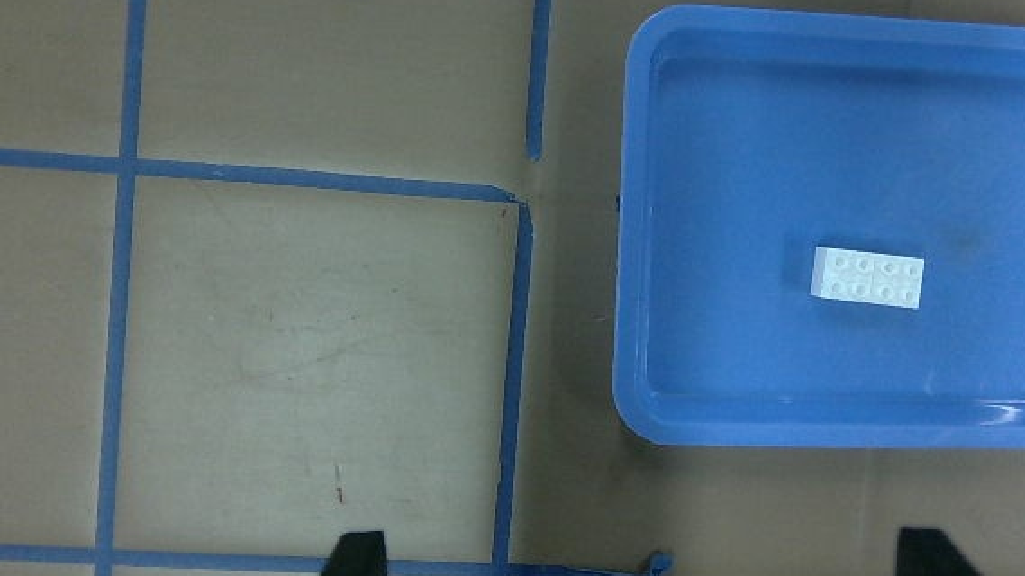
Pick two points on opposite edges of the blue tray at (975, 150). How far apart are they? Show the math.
True span ≈ 26.5 cm
Edge pixels: (867, 445), (888, 19)
Apparent span = √((888 - 867)² + (445 - 19)²) = 427 px
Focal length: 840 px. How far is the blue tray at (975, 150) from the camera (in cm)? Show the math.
Distance = focal length × true span / apparent span = 840 × 26.5 / 427 = 52.1 cm
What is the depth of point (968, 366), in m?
0.557
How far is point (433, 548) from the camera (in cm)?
52.8
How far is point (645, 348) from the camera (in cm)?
53.6
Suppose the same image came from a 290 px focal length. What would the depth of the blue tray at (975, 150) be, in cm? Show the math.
Distance = focal length × true span / apparent span = 290 × 26.5 / 427 = 18.0 cm
